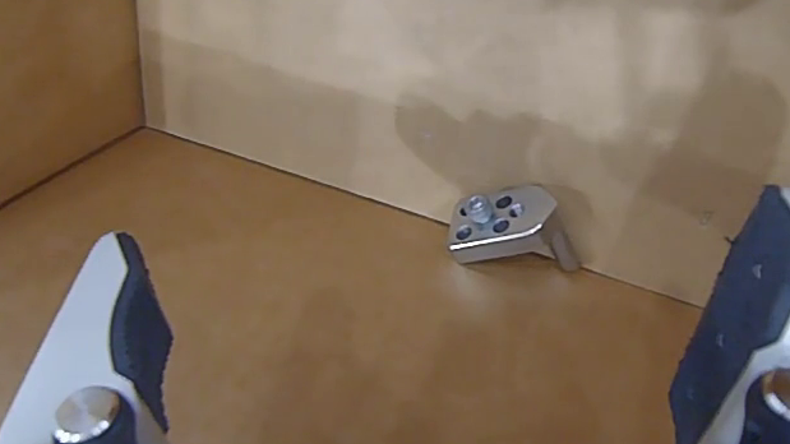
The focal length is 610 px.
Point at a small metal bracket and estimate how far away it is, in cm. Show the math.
Position in the image: (518, 221)
Endpoints: (451, 220), (564, 229)
Span in the image = √((564 − 451)² + (229 − 220)²) = 113 px
Physical span ≈ 4.3 cm
Depth = focal length × physical span ÷ span in the image = 610 × 4.3 ÷ 113 = 23.2 cm
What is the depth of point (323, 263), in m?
0.224
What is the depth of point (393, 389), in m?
0.183
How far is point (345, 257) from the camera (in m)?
0.228
